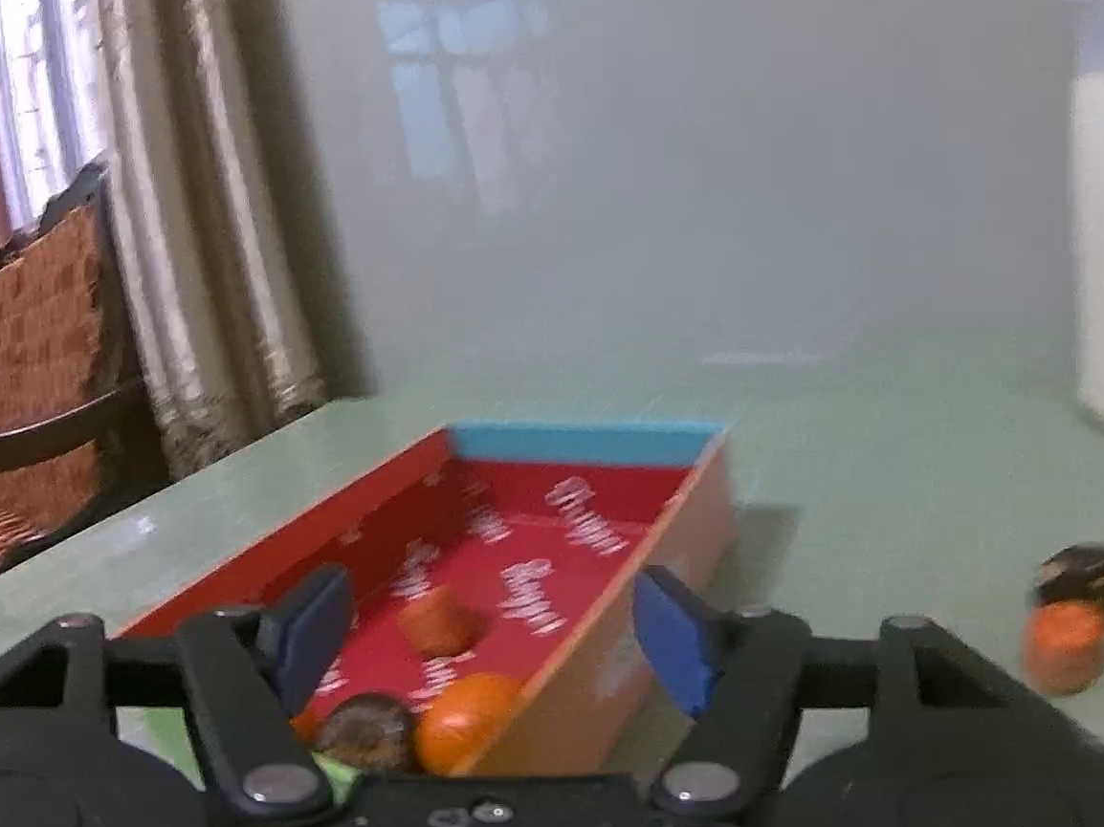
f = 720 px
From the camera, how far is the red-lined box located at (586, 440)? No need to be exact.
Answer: In this image, the depth of the red-lined box located at (586, 440) is roughly 36 centimetres.
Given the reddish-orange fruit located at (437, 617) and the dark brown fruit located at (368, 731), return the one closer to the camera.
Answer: Between the dark brown fruit located at (368, 731) and the reddish-orange fruit located at (437, 617), the nearer to the camera turns out to be the dark brown fruit.
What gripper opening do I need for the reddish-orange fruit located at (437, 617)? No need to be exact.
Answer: The reddish-orange fruit located at (437, 617) measures 3 centimetres across.
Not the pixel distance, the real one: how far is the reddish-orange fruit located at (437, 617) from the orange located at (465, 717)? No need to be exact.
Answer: The vector from the reddish-orange fruit located at (437, 617) to the orange located at (465, 717) has a length of 9 centimetres.
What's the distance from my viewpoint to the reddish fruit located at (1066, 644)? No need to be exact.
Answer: Along the camera's viewing axis, the reddish fruit located at (1066, 644) is 16 centimetres out.
